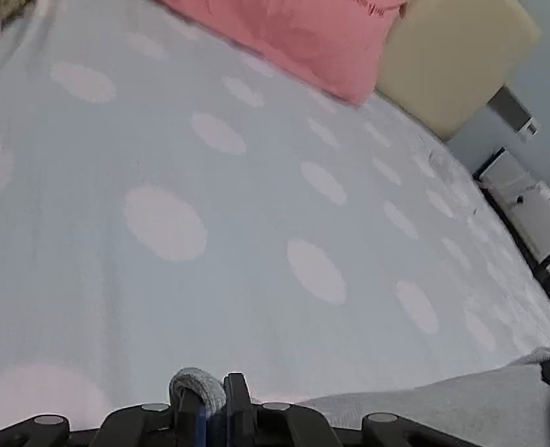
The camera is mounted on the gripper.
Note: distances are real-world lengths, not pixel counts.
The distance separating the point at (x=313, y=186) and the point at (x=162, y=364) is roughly 35.5 cm.
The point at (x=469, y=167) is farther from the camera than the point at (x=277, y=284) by 138.2 cm.
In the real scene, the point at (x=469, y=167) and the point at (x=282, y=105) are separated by 127.0 cm, point to point.
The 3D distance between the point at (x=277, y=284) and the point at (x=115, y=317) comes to 15.3 cm.
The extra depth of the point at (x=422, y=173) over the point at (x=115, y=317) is 73.2 cm.
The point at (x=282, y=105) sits 72.6 cm from the camera.
